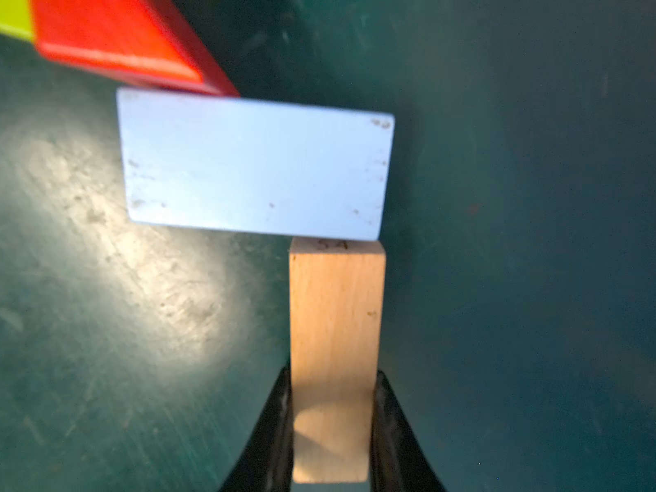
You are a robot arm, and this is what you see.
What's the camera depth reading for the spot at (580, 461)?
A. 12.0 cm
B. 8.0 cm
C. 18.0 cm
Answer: A
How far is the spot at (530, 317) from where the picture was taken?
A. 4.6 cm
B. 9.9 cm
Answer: B
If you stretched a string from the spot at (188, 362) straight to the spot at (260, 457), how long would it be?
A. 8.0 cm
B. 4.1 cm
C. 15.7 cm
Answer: B
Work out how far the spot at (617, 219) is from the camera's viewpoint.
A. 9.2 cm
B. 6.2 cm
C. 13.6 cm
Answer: A
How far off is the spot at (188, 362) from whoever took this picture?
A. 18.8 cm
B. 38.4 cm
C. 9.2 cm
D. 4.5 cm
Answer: C
